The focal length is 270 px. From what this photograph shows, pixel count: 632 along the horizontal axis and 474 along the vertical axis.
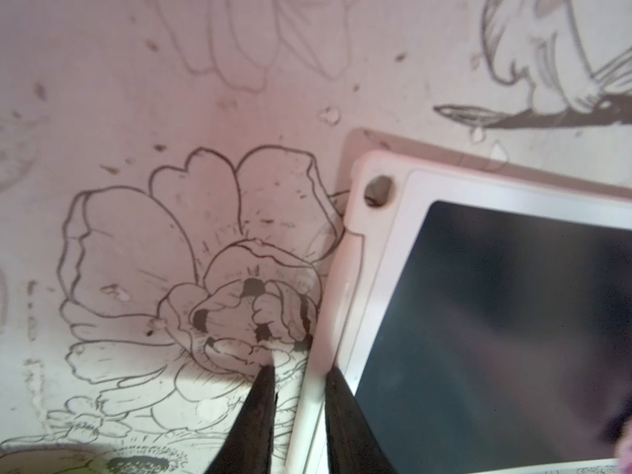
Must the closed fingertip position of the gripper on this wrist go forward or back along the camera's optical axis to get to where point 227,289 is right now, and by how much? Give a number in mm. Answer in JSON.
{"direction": "back", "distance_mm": 19}

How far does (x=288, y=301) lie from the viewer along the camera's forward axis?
3.27 inches

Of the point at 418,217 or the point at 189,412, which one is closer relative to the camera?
the point at 418,217

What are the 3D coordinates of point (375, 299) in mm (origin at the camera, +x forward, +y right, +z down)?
(86, 19, 19)

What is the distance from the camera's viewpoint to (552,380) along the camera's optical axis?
0.412 ft

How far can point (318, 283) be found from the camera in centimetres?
8.2

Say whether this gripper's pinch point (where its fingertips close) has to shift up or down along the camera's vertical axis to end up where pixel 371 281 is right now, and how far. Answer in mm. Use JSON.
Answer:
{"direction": "up", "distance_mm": 36}

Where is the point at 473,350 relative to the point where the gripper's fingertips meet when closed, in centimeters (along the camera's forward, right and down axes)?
(1.1, 6.6, -0.8)

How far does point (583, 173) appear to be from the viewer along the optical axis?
8.2cm

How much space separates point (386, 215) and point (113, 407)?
10.9 cm

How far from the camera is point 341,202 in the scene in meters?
0.072

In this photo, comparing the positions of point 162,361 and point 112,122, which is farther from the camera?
point 162,361

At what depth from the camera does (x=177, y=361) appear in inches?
3.36

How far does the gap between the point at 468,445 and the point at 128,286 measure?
0.553 ft

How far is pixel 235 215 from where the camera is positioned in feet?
0.223

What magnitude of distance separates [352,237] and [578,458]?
21.0 cm

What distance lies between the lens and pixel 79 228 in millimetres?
62

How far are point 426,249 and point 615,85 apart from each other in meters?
0.060

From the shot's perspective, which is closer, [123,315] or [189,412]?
[123,315]

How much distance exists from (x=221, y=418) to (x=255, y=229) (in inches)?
3.04

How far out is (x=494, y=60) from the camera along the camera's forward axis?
63 millimetres

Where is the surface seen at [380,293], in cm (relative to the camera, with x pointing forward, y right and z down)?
(8.6, 2.0, 1.7)

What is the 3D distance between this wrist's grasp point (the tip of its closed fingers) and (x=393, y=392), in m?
0.040

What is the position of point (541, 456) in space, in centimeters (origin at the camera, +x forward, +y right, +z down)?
(15.8, 12.5, 11.4)

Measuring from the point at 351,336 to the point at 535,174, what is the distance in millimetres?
71

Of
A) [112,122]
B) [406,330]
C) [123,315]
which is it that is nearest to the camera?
[112,122]

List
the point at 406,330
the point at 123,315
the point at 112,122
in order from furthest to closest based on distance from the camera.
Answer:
the point at 406,330 → the point at 123,315 → the point at 112,122
